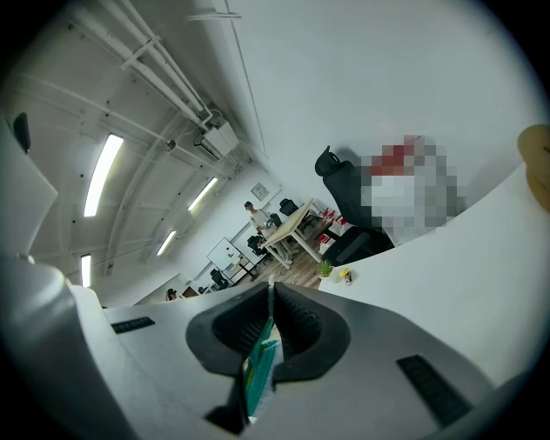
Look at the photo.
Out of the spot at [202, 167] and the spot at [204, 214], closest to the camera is the spot at [202, 167].
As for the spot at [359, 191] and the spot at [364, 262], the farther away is the spot at [359, 191].
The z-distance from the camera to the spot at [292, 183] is 3.03 m.
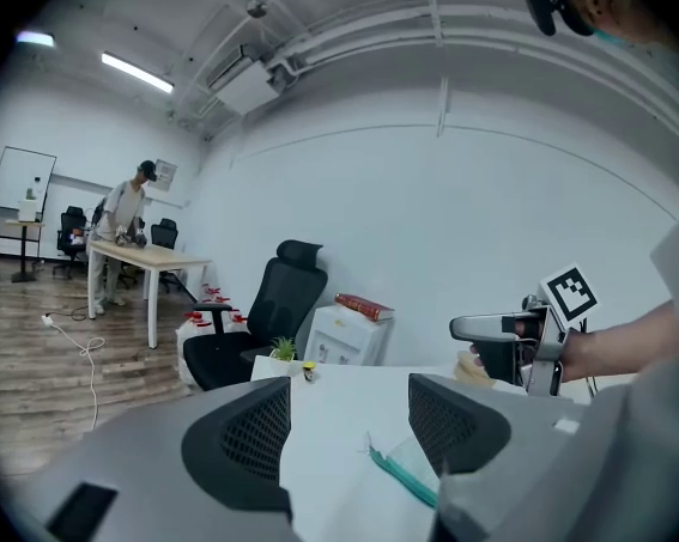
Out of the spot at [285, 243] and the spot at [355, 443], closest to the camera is the spot at [355, 443].
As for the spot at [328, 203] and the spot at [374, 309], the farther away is the spot at [328, 203].
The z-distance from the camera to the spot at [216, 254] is 2.14 m.
